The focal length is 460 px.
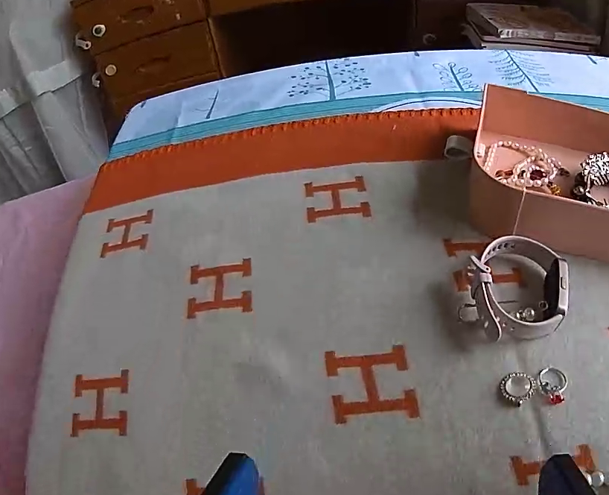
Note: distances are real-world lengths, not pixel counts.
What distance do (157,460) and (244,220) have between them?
0.180 meters

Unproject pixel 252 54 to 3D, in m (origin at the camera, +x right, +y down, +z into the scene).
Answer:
(-0.171, -0.576, 1.275)

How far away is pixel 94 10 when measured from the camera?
0.978 metres

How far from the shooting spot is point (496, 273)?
0.271 m

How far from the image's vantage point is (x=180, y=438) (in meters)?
0.238

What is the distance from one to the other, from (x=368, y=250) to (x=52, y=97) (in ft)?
3.822

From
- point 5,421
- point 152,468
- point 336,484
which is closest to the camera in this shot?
point 336,484

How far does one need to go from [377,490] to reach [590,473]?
11.3cm

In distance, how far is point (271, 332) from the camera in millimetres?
272

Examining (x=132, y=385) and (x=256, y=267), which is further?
(x=256, y=267)

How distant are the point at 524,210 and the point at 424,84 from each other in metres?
0.231

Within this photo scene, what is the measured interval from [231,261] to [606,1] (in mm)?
984

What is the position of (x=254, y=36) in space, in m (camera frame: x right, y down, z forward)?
(-0.169, -0.623, 1.249)

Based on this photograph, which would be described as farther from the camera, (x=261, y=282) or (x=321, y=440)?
(x=261, y=282)

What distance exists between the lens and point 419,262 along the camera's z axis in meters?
0.287

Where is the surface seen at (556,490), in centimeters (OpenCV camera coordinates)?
(5.8, 5.5, 8.4)

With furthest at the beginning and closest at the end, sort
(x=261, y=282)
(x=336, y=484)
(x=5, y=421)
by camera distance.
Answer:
(x=5, y=421)
(x=261, y=282)
(x=336, y=484)

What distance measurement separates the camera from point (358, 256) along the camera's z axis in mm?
298

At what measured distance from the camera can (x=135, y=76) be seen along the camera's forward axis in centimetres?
114.5

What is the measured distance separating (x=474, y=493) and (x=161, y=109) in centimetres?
49.1

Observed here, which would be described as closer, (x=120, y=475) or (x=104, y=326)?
(x=120, y=475)

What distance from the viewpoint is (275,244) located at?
0.319 meters

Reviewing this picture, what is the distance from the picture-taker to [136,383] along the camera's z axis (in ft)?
0.877
